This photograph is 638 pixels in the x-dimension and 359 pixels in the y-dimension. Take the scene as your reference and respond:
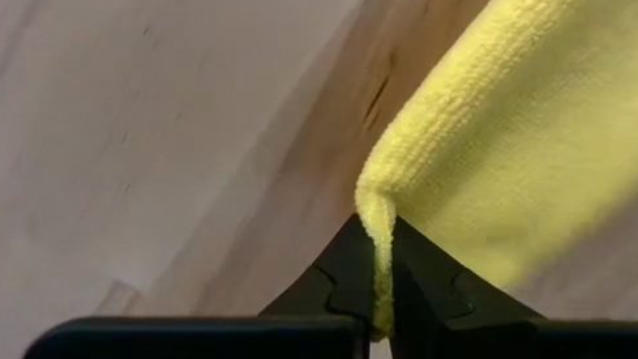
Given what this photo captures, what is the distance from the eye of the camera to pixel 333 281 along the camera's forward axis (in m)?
0.070

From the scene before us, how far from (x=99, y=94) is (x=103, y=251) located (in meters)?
0.054

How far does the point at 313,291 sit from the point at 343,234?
0.027 metres

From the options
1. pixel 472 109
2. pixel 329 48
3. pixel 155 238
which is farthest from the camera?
pixel 155 238

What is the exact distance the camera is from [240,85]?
0.424 feet

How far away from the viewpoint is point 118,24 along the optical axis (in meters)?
0.121

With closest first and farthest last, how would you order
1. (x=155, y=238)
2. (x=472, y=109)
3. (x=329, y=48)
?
1. (x=472, y=109)
2. (x=329, y=48)
3. (x=155, y=238)

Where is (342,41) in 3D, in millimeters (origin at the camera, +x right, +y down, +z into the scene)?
(7, -42, 126)

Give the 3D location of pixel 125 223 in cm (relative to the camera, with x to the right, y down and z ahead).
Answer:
(-6.4, 1.5, 14.4)

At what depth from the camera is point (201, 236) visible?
147mm

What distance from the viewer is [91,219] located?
0.143 metres

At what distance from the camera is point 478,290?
6.6 centimetres

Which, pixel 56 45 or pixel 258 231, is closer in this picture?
pixel 56 45

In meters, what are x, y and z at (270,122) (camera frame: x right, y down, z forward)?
(-0.015, -0.018, 0.134)

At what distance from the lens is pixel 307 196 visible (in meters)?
0.144

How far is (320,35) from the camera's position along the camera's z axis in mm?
125

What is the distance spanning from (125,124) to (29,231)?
0.051m

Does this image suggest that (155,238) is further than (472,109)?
Yes

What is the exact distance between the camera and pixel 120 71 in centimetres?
12.6

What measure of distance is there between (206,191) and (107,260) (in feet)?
0.142

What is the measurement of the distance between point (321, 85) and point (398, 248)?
0.065 m

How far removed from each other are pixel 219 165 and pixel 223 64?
3.2 cm

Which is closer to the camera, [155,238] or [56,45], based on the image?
[56,45]
